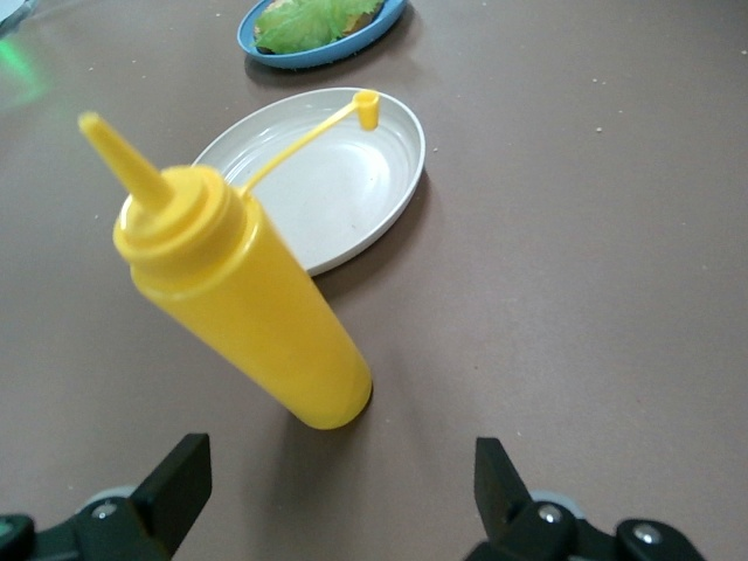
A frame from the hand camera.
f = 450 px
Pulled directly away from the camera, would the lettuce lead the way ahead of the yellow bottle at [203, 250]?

Yes.

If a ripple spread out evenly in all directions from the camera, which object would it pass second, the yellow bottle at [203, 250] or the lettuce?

The lettuce.

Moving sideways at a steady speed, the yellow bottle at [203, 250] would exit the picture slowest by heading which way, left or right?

Right.

